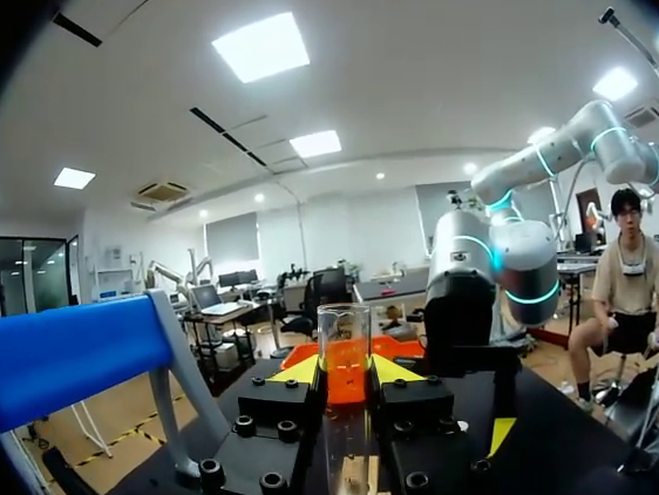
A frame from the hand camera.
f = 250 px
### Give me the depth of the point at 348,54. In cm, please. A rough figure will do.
Roughly 155 cm.

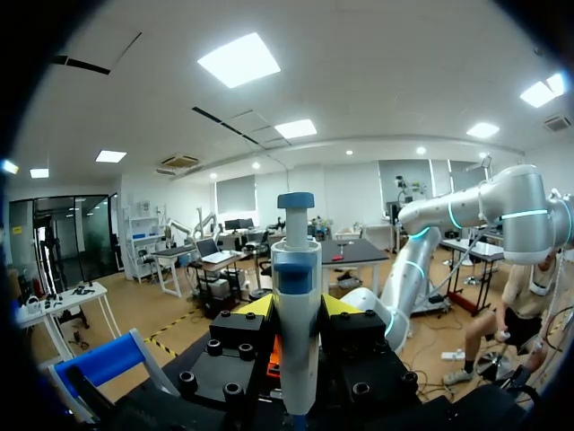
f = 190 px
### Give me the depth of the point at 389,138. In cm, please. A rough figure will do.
Roughly 312 cm.

